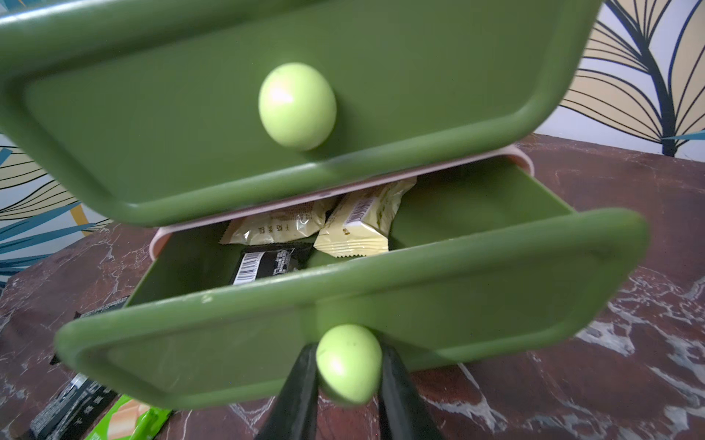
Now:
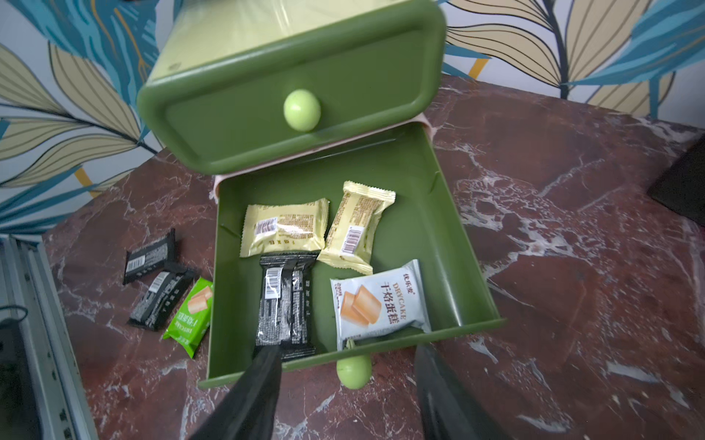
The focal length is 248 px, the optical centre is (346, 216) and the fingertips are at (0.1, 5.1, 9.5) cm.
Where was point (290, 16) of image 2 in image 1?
out of view
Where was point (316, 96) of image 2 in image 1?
[328, 83]
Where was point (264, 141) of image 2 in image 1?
[229, 169]
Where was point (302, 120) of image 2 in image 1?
[296, 124]
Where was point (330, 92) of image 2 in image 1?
[357, 79]
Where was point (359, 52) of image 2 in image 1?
out of view
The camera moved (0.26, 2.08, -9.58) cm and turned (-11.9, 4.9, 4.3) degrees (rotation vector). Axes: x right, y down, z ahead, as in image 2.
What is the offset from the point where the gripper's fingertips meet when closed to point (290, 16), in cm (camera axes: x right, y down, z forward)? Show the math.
In image 1: out of view, so can't triangulate
Depth ≈ 16.0 cm
Right of the camera ≈ -3.6 cm
Down from the camera ≈ -12.1 cm
From the fingertips = (right, down, depth) − fingertips = (-3.6, -12.1, 16.0) − (0.1, 5.1, 9.5) = (-3.7, -17.2, 6.5) cm
Is that point where the fingertips would close? no
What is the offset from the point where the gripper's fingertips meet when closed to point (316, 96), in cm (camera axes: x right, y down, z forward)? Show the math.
In image 1: (328, 83)
Lens distortion: small
With the camera's turn undone = (328, 83) rotated by (11.9, -4.9, -4.3) degrees = (288, 8)
Parallax in y = 8 − 96 = -88 px
Pixels from centre = 8 − 216 = -208 px
Depth = (focal length × move down − pixels from centre × move ahead) ÷ parallax = (248 × 2.08 − (-208) × (-9.58)) ÷ (-88) = (515.84 − 1992.64) ÷ (-88) = -1476.8 ÷ (-88) = 16.8 cm
Right of the camera ≈ -2.0 cm
Down from the camera ≈ -7.6 cm
From the fingertips = (right, down, depth) − fingertips = (-2.0, -7.6, 16.8) − (0.1, 5.1, 9.5) = (-2.1, -12.7, 7.3) cm
Is that point where the fingertips would close? no
